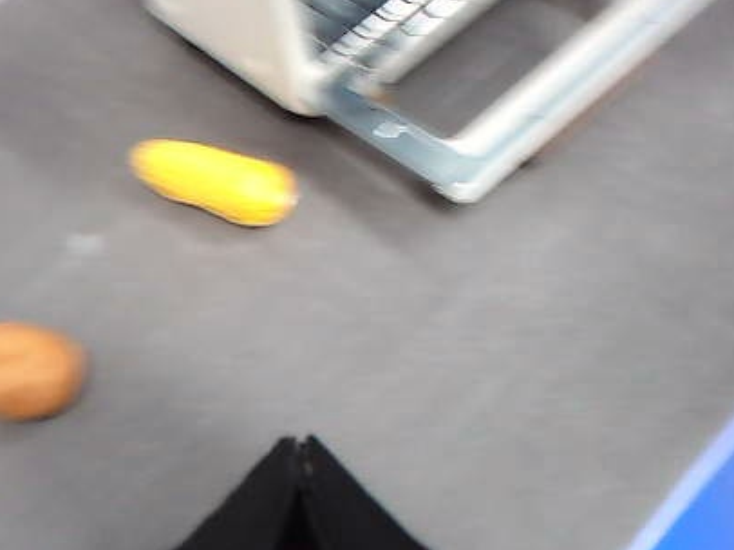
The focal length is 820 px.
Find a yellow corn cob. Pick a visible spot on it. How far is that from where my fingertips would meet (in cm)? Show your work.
Where the fingertips would meet: at (304, 495), depth: about 12.3 cm
Yellow corn cob: at (241, 189), depth: about 58.2 cm
Ahead = object depth - fingertip depth = 58.2 - 12.3 = 45.9 cm
Right of the fingertips: about -4.1 cm
Down from the fingertips: about -10.7 cm
Distance = sqrt(ahead^2 + right^2 + down^2) = sqrt(45.9^2 + (-4.1)^2 + (-10.7)^2) = 47.3 cm
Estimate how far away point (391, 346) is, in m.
0.53
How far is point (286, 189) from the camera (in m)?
0.59
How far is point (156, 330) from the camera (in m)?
0.58
